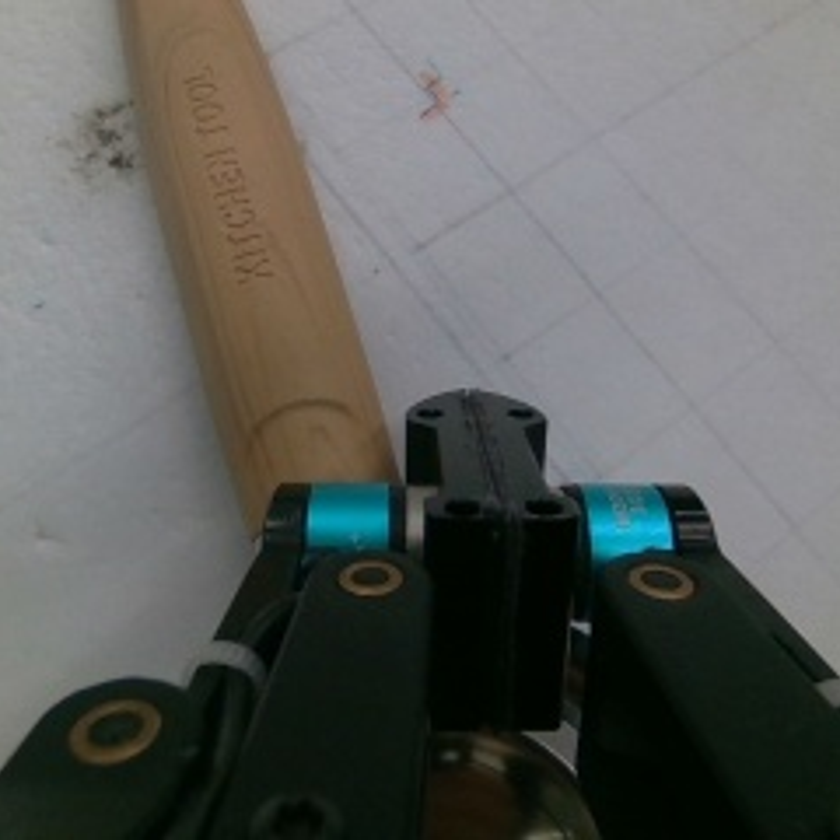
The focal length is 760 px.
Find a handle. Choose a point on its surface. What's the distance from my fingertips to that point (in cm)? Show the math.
Where the fingertips would meet: pixel (460, 470), depth ≈ 11.4 cm
Handle: pixel (257, 264), depth ≈ 11.8 cm
Forward = object depth − fingertip depth = 11.8 − 11.4 = 0.4 cm
Right of the fingertips ≈ -3.1 cm
Down from the fingertips ≈ -3.2 cm
Total distance = √(forward² + right² + down²) = √(0.4² + (-3.1)² + (-3.2)²) = 4.5 cm
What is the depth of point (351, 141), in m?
0.137
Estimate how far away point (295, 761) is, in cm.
5.1
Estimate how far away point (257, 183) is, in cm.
12.3
